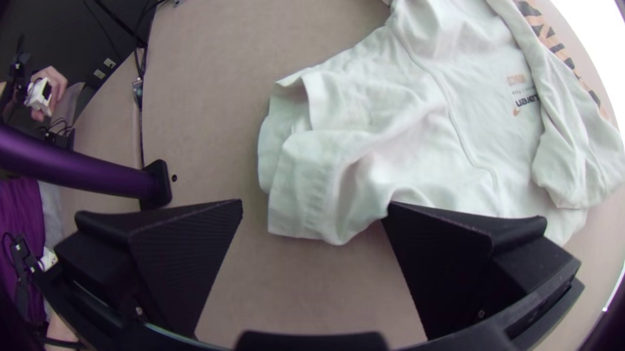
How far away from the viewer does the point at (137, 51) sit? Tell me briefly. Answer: About 24.9cm.
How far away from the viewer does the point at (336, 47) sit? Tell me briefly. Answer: About 18.7cm.
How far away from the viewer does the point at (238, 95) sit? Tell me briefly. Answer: About 19.0cm.
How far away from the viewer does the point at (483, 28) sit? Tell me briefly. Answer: About 15.7cm.
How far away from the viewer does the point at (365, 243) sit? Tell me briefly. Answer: About 14.4cm.
